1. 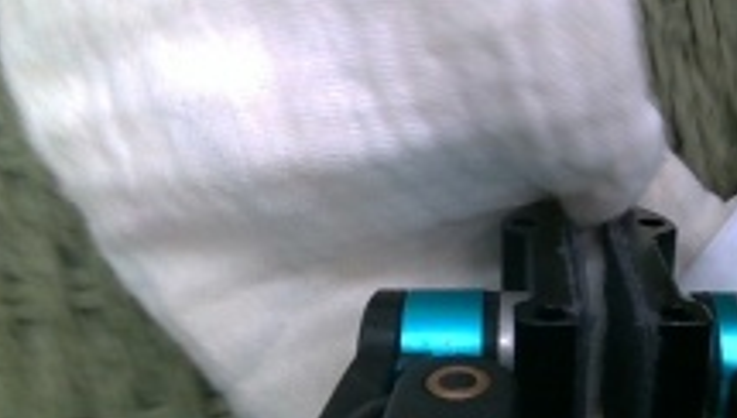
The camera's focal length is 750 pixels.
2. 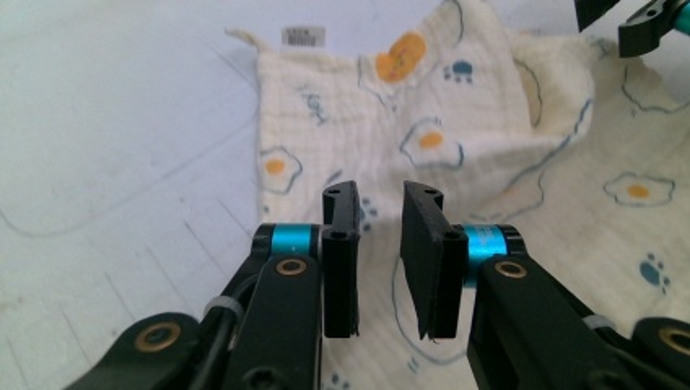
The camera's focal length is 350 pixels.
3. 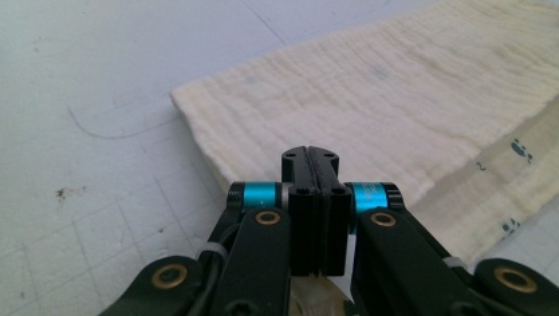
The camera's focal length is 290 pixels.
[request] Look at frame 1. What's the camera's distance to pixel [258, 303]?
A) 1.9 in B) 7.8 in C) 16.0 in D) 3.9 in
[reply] D) 3.9 in
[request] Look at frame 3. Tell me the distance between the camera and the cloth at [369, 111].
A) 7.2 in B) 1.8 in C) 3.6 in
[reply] A) 7.2 in
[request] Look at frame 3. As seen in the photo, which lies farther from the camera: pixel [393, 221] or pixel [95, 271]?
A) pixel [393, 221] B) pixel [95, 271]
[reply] B) pixel [95, 271]
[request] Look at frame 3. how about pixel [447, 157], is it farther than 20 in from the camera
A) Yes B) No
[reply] B) No
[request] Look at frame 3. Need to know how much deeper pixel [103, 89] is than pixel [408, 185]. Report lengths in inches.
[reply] 1.0 in
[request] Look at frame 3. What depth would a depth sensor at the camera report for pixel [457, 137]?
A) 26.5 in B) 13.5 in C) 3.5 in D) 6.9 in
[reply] D) 6.9 in
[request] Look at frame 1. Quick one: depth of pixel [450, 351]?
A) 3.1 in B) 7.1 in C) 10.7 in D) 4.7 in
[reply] A) 3.1 in
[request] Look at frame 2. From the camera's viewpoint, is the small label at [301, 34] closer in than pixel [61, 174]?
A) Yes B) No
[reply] B) No
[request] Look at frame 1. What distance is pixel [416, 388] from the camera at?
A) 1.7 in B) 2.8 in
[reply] B) 2.8 in
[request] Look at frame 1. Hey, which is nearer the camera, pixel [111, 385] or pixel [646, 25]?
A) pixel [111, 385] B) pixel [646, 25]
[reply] B) pixel [646, 25]
